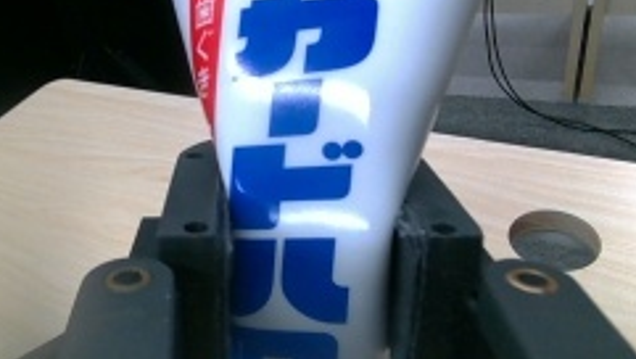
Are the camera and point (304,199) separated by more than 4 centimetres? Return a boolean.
true

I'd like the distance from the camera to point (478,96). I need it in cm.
159.0 centimetres

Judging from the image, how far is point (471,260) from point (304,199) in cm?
2.3 centimetres

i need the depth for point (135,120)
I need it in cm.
54.6 centimetres

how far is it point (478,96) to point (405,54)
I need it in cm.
158.6 centimetres

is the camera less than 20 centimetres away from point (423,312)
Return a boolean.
true

